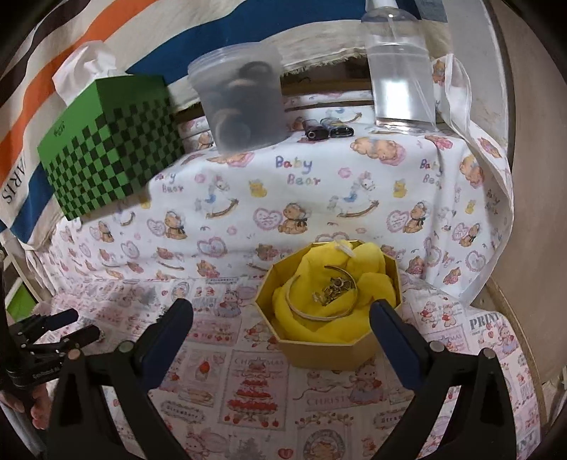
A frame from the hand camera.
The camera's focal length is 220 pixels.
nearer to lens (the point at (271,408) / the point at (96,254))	The point at (271,408)
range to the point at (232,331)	19.9 centimeters
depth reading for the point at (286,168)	17.3 centimeters
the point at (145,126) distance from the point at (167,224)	12.1 centimeters
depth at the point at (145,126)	18.7 centimeters
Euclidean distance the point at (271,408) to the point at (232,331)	9.0 centimeters
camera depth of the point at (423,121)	17.0 centimeters
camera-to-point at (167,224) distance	21.9 centimeters
